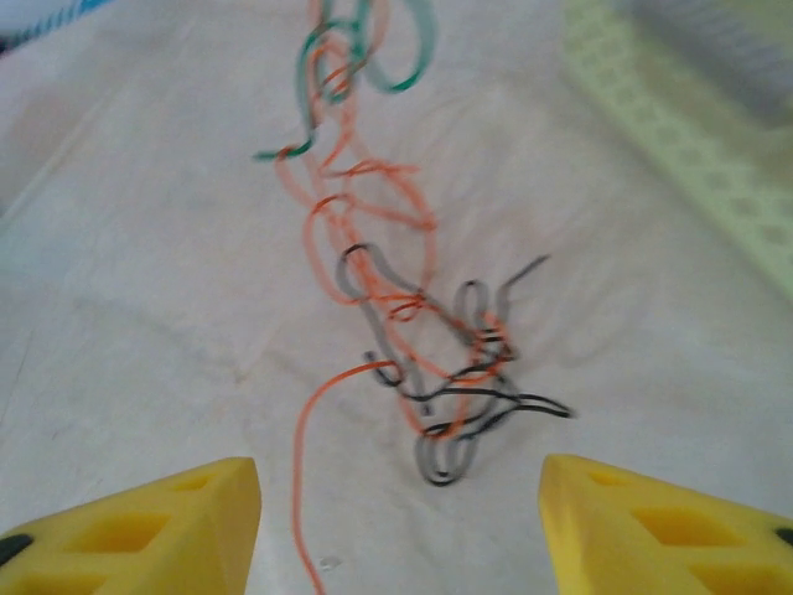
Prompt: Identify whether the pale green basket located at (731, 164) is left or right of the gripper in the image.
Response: right

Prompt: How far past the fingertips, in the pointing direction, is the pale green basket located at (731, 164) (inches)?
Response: 4.3

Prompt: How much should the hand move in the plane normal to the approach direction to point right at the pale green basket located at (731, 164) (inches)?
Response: right by 4.7 / up by 1.6

